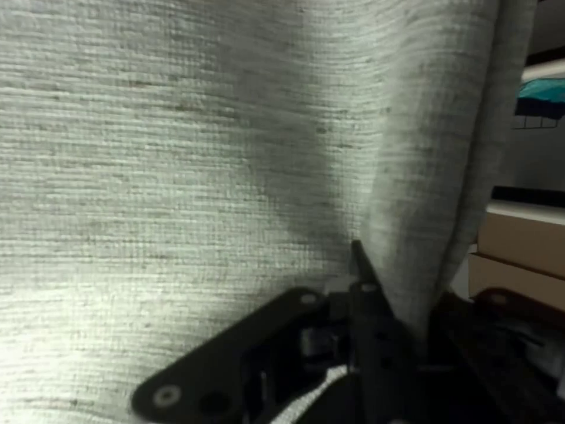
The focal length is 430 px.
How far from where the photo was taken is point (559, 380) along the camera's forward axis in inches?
4.04

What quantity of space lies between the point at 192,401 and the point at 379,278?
6.4 cm

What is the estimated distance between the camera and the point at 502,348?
0.09m

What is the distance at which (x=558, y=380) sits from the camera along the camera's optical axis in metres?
0.10

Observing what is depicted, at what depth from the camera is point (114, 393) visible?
17.2 centimetres

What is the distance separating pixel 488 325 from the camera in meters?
0.10

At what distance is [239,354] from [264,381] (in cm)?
1.2

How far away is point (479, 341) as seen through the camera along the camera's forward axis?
0.10 m

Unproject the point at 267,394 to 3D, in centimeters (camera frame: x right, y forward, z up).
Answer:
(-0.4, 10.5, -4.5)

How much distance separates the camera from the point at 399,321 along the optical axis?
104 mm

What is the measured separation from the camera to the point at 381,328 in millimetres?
99

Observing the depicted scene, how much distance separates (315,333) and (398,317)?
2.3cm

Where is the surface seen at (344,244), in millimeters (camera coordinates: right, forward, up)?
(25, 173, -13)

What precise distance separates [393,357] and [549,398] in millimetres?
28

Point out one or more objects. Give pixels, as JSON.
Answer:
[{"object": "curtain", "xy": [177, 177]}]
